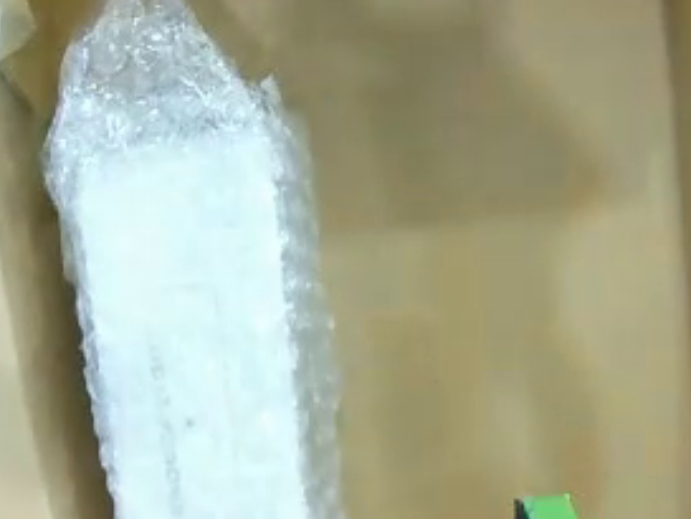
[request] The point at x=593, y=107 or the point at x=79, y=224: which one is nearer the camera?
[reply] point at x=79, y=224
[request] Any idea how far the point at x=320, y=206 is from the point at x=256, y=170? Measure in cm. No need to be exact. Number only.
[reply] 7
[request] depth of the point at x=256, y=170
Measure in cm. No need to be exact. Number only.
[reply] 21
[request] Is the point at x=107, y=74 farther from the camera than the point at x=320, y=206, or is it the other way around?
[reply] point at x=320, y=206
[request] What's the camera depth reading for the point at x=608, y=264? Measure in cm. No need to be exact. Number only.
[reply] 28
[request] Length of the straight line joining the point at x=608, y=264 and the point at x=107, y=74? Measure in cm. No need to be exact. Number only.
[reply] 17
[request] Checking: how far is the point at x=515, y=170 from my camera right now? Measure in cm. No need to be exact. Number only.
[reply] 28
